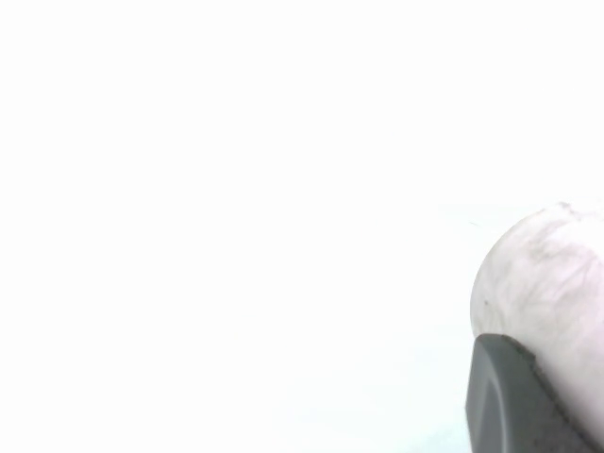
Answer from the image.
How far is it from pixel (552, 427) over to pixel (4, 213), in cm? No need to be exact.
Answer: 43 centimeters
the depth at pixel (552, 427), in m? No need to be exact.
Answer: 0.08 meters
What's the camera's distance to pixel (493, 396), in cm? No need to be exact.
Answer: 10 centimeters
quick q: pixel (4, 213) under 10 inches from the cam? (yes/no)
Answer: no
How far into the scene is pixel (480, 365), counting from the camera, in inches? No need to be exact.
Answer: 4 inches
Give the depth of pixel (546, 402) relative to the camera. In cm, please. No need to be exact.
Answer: 9 centimeters
